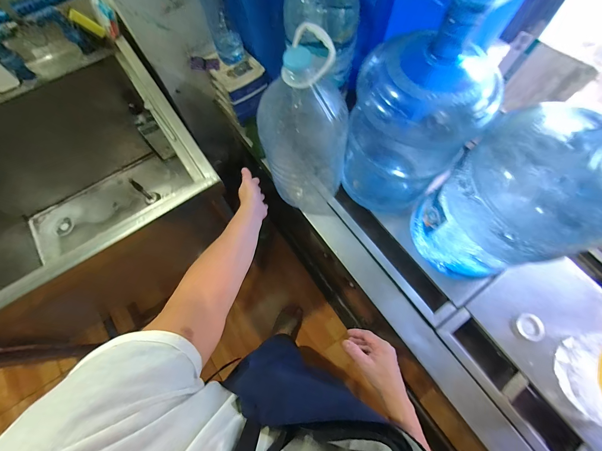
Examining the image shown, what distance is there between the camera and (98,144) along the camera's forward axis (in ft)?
3.625

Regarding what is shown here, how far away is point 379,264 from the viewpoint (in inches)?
29.65

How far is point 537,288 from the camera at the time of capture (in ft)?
2.190

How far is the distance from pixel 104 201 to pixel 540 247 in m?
1.309

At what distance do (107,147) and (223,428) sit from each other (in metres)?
1.320

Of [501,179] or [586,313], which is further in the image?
[586,313]

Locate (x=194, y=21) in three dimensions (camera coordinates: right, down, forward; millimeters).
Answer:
(-303, -582, 743)

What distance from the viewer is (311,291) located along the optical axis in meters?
1.386

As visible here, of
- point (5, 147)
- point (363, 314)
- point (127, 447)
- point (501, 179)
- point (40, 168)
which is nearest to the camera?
point (127, 447)

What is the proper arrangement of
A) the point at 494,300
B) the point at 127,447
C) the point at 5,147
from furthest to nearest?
the point at 5,147 > the point at 494,300 > the point at 127,447

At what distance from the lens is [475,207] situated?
48.5 cm

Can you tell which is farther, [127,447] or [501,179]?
[501,179]

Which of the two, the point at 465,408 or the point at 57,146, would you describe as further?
the point at 57,146

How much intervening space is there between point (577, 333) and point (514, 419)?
0.873 ft

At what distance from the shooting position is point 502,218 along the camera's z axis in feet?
1.483

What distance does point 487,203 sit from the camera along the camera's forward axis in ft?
1.516

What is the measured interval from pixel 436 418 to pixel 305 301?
2.450ft

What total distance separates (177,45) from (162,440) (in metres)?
0.927

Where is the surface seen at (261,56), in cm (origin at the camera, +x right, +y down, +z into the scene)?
(-12.0, -51.3, 79.1)

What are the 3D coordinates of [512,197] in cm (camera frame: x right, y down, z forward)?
(37.4, -5.0, 46.2)

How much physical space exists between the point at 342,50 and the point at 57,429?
86.8 centimetres

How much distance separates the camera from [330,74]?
75.9 cm

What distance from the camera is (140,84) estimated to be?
26.51 inches
